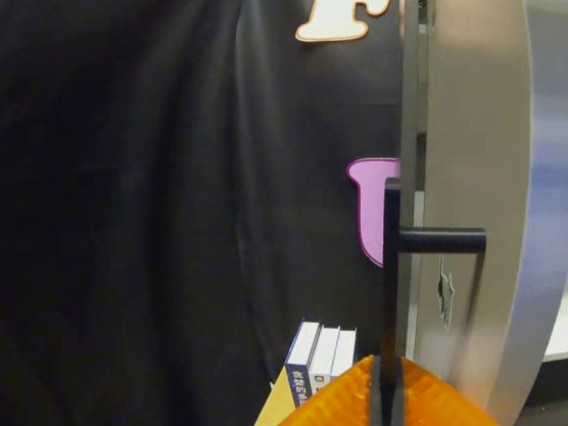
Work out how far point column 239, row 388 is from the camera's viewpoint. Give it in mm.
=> approximately 360 millimetres
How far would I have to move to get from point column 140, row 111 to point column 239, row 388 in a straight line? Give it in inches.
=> approximately 14.4 inches
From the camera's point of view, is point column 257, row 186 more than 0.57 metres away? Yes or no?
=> no
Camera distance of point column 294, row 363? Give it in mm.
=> approximately 204 millimetres
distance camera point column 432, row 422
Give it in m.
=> approximately 0.072 metres
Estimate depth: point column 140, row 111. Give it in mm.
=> approximately 280 millimetres
